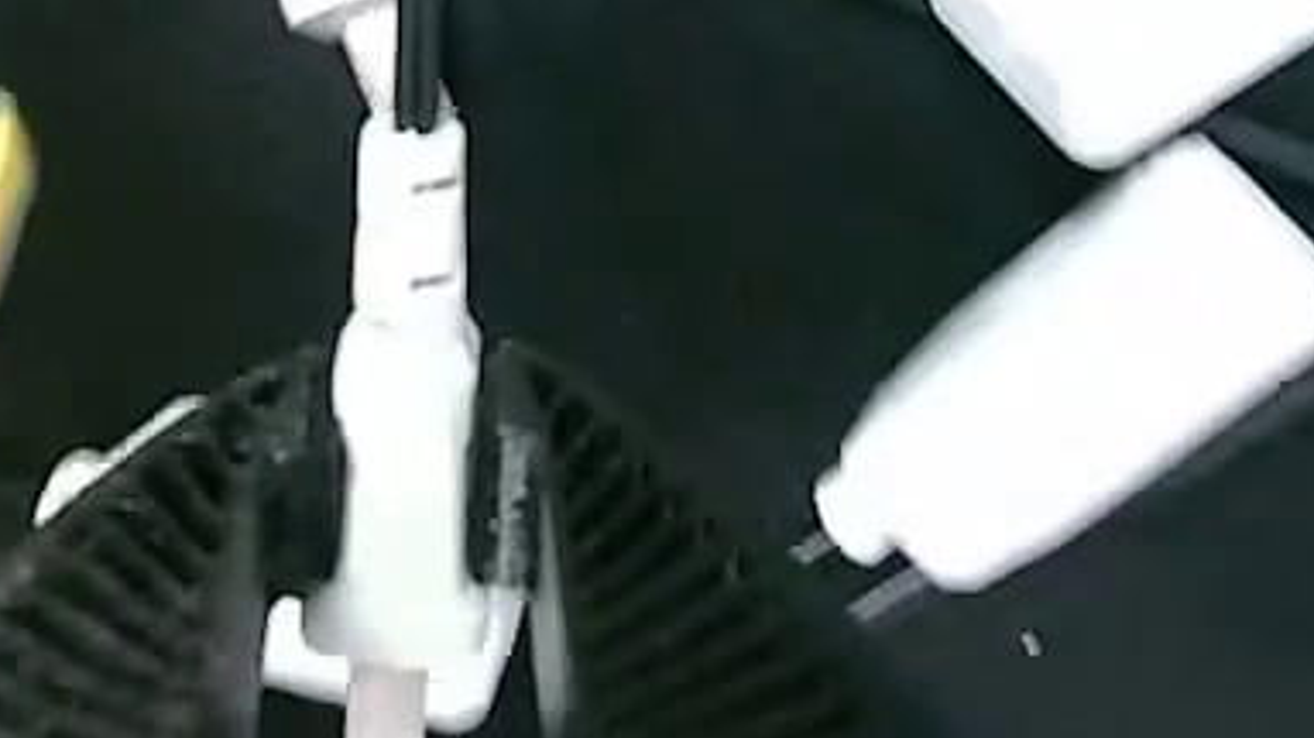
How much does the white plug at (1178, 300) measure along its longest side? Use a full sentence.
At its longest, the white plug at (1178, 300) measures roughly 58 mm.
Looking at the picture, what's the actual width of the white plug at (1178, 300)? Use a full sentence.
The physical width of the white plug at (1178, 300) comes out to 24 mm.
